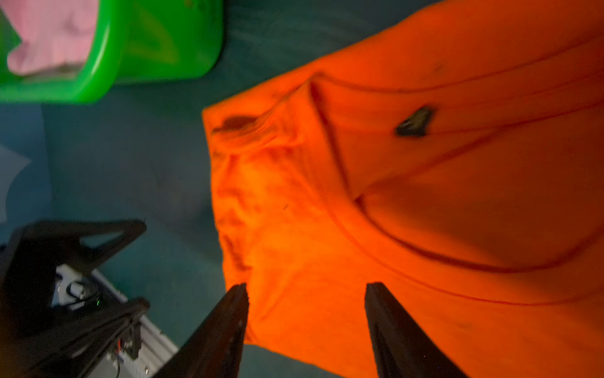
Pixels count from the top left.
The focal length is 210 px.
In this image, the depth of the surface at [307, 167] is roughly 151 mm.
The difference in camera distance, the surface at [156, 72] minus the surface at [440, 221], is 37 mm.
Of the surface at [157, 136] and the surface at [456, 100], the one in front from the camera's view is the surface at [456, 100].
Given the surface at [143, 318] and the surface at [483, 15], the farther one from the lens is the surface at [143, 318].
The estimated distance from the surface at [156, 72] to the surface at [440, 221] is 215 mm.
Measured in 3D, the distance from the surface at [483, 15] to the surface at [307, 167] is 117 mm.
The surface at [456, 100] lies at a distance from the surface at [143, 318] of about 456 mm.
